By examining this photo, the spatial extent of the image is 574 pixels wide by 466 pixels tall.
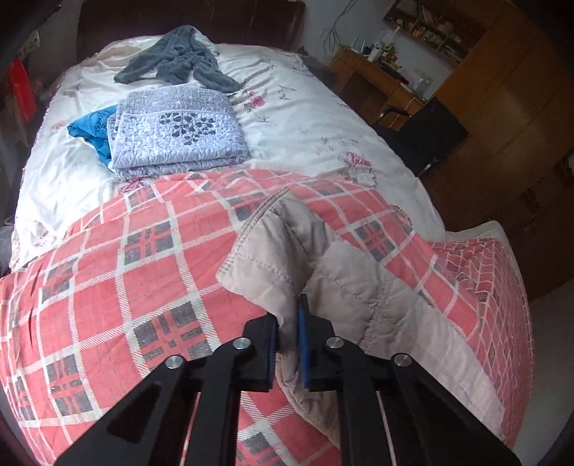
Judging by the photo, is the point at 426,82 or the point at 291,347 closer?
the point at 291,347

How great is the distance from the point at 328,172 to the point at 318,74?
164.9 cm

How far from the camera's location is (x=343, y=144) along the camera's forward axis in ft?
2.868

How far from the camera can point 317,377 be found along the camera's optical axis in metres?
0.063

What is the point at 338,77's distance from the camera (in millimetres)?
1921

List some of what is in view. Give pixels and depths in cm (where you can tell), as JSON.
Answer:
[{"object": "crumpled grey garment", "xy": [179, 57]}, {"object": "jacket", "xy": [273, 244]}, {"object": "blue garment", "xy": [90, 129]}, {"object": "white floral cover", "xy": [305, 118], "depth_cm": 86.4}, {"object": "folded grey-blue quilt", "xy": [176, 133]}, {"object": "wooden desk", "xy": [373, 75], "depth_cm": 163.2}]

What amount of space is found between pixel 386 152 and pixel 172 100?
1017 mm

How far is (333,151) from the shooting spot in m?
0.818

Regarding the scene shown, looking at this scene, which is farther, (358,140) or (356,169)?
(358,140)

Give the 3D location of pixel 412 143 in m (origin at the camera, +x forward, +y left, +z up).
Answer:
(1.482, -1.042, 0.819)

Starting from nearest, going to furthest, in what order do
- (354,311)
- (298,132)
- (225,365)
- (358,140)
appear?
(225,365) < (354,311) < (298,132) < (358,140)

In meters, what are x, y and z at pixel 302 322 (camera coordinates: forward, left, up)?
(0.093, -0.007, -0.036)

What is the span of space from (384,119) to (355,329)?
2.190m

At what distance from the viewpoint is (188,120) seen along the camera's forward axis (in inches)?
19.47

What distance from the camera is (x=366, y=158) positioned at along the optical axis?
2.935 ft

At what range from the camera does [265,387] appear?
62 millimetres

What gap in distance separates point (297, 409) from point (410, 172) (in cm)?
123.7

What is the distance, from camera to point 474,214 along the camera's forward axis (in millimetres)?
1371
